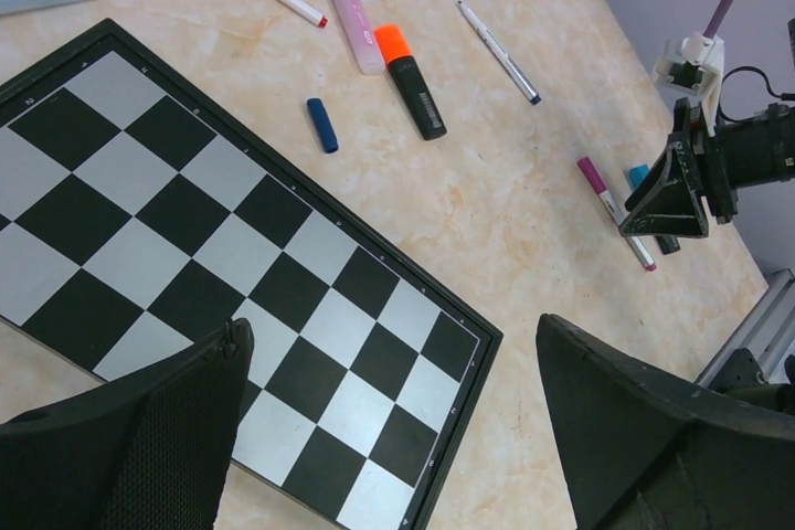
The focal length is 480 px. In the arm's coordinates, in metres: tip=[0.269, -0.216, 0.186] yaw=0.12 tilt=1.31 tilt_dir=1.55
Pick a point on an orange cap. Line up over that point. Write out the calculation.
Orange cap: at (393, 42)
Spot straight below the gripper: (284, 385)
Error right in the picture ≈ 0.067 m
Error up in the picture ≈ 0.297 m
Picture right, in the arm's axes = (cos(yaw), sin(yaw)) = (cos(0.12), sin(0.12)) = (0.993, 0.120)
Picture up, in the arm's axes = (-sin(yaw), cos(yaw)) = (-0.120, 0.993)
Move = error right * picture right + error up * picture up = 0.067 * (0.993, 0.120) + 0.297 * (-0.120, 0.993) = (0.031, 0.303) m
Goal = tip + move = (0.269, -0.216) + (0.031, 0.303) = (0.300, 0.087) m
Length of the move = sqrt(0.031^2 + 0.303^2) = 0.305 m
Lined up to begin with (within 0.02 m)? 0.305 >= 0.02, so no
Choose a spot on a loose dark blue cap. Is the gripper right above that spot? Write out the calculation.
Loose dark blue cap: at (322, 123)
Spot straight below the gripper: (284, 385)
Error right in the picture ≈ 0.014 m
Error up in the picture ≈ 0.196 m
Picture right, in the arm's axes = (cos(yaw), sin(yaw)) = (cos(0.12), sin(0.12)) = (0.993, 0.120)
Picture up, in the arm's axes = (-sin(yaw), cos(yaw)) = (-0.120, 0.993)
Move = error right * picture right + error up * picture up = 0.014 * (0.993, 0.120) + 0.196 * (-0.120, 0.993) = (-0.010, 0.196) m
Goal = tip + move = (0.269, -0.216) + (-0.010, 0.196) = (0.259, -0.020) m
Length of the move = sqrt((-0.010)^2 + 0.196^2) = 0.196 m
Lined up (within 0.02 m)? 0.196 >= 0.02, so no
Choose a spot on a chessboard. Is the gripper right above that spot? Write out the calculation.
Chessboard: at (142, 209)
Spot straight below the gripper: (284, 385)
Error right in the picture ≈ -0.087 m
Error up in the picture ≈ 0.083 m
Picture right, in the arm's axes = (cos(yaw), sin(yaw)) = (cos(0.12), sin(0.12)) = (0.993, 0.120)
Picture up, in the arm's axes = (-sin(yaw), cos(yaw)) = (-0.120, 0.993)
Move = error right * picture right + error up * picture up = -0.087 * (0.993, 0.120) + 0.083 * (-0.120, 0.993) = (-0.096, 0.072) m
Goal = tip + move = (0.269, -0.216) + (-0.096, 0.072) = (0.173, -0.144) m
Length of the move = sqrt((-0.096)^2 + 0.072^2) = 0.120 m
Lined up (within 0.02 m)? 0.120 >= 0.02, so no
